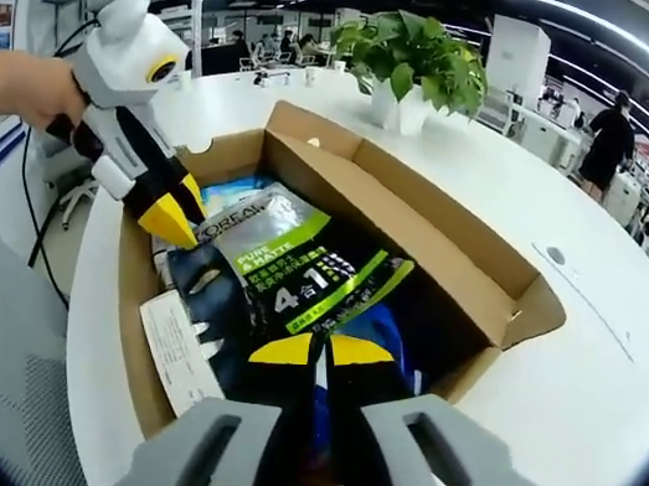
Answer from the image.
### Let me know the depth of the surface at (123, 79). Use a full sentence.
The distance from the camera to the surface at (123, 79) is 10.4 cm.

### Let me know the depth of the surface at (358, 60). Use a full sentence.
The distance from the camera to the surface at (358, 60) is 46.1 cm.

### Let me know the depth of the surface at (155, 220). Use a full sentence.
The distance from the camera to the surface at (155, 220) is 15.6 cm.

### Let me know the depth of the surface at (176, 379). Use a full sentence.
The distance from the camera to the surface at (176, 379) is 9.9 cm.

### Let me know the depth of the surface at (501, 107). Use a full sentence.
The distance from the camera to the surface at (501, 107) is 220.4 cm.

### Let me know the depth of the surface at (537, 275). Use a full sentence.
The distance from the camera to the surface at (537, 275) is 19.1 cm.

